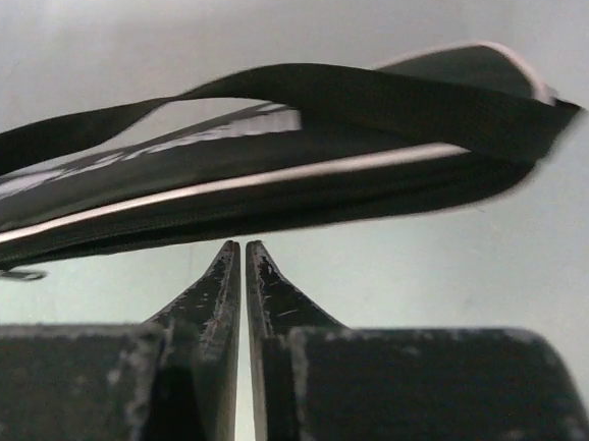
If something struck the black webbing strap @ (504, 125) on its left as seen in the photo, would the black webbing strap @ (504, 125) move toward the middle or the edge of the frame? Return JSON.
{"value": "the edge"}

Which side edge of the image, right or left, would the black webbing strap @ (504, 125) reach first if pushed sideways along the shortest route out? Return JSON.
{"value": "right"}

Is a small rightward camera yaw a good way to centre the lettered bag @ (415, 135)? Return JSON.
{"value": "yes"}

